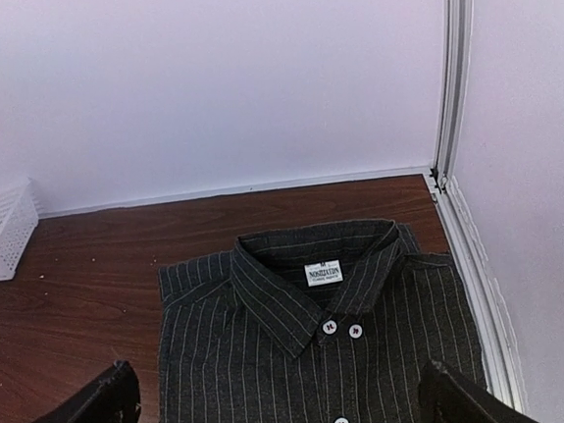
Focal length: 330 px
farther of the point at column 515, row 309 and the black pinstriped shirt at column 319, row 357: point at column 515, row 309
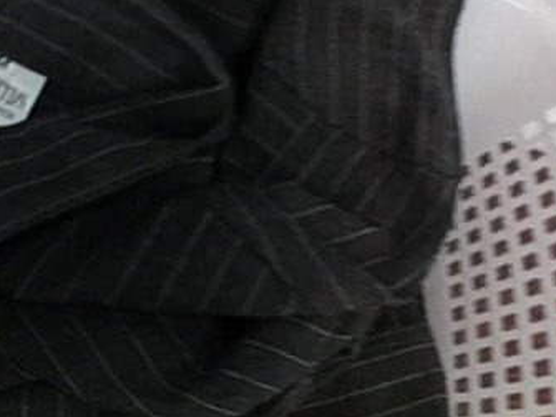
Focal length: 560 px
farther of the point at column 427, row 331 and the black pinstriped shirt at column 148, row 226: point at column 427, row 331
